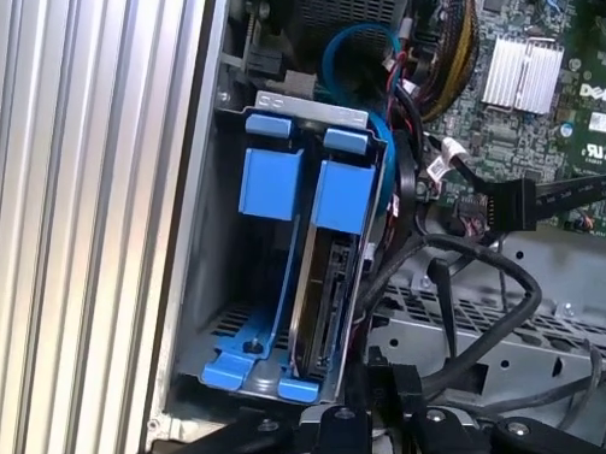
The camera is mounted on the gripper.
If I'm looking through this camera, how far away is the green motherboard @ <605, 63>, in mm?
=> 306 mm.
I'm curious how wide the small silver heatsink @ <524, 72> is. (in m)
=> 0.044 m.
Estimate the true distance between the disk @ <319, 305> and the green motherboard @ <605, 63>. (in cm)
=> 25.4 cm.
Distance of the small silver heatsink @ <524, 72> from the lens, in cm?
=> 30.2 cm.
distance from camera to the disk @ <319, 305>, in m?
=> 0.198 m.
